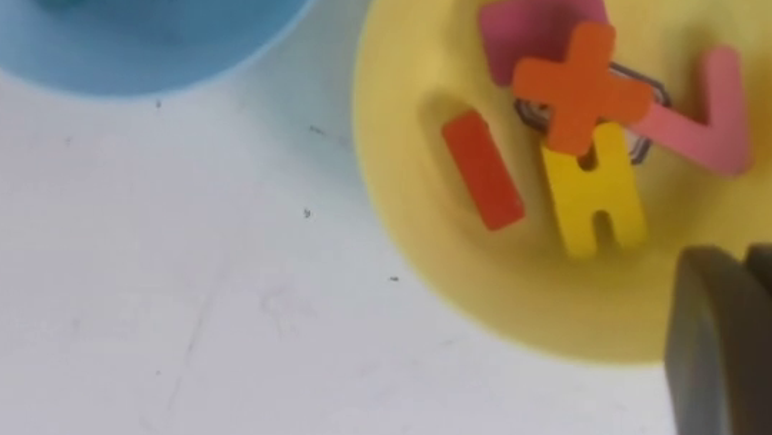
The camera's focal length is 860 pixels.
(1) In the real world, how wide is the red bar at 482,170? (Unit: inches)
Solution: About 0.5 inches
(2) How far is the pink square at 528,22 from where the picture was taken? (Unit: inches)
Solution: About 9.1 inches
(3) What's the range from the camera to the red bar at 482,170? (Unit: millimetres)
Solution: About 240 millimetres
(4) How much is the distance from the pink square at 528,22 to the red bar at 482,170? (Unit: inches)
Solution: About 1.7 inches
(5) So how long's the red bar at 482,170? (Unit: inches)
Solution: About 1.3 inches
